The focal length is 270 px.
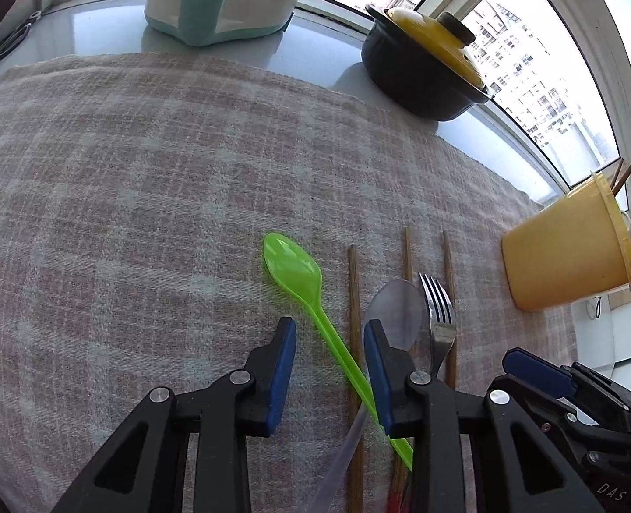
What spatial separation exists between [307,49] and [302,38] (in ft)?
0.109

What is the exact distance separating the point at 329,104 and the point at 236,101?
80 millimetres

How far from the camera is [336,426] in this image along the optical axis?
118 mm

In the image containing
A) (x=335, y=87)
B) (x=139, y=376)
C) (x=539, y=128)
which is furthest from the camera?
(x=539, y=128)

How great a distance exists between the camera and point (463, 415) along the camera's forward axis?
5.9 cm

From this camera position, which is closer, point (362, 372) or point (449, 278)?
point (362, 372)

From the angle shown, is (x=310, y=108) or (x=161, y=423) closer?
(x=161, y=423)

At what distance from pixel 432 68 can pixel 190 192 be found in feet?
0.781

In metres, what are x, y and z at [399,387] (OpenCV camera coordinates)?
(0.026, 0.041, 0.074)

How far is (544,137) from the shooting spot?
2.371m

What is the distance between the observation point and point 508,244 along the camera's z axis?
0.762 feet

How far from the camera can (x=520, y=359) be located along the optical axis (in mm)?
128

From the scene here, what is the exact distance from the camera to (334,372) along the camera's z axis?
0.421 ft

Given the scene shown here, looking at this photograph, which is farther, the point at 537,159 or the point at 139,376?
the point at 537,159

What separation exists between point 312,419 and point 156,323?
0.086 metres

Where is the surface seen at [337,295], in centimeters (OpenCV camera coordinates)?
(1.2, 2.1, 14.5)

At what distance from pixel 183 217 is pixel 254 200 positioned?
4.0 cm

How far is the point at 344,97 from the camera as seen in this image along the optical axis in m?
0.215

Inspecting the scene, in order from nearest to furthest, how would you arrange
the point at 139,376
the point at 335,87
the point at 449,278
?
the point at 139,376 → the point at 449,278 → the point at 335,87

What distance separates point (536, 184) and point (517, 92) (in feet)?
10.018

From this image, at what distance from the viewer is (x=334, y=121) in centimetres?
19.5

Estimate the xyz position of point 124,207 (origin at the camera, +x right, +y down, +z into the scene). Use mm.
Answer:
(-98, -25, 112)

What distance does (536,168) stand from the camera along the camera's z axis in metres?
0.509
